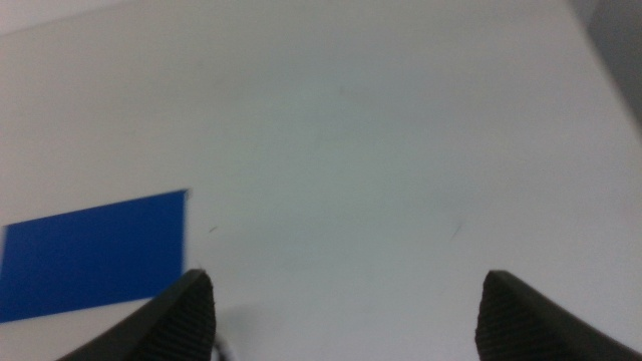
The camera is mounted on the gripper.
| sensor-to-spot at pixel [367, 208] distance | 385 millimeters |
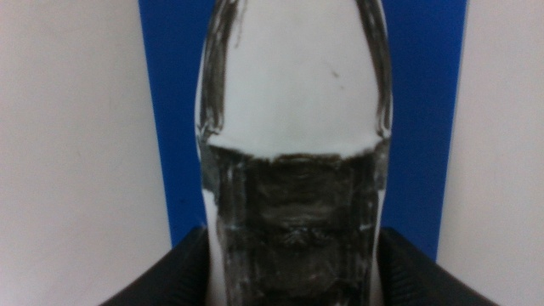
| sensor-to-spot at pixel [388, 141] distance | 127 millimeters |
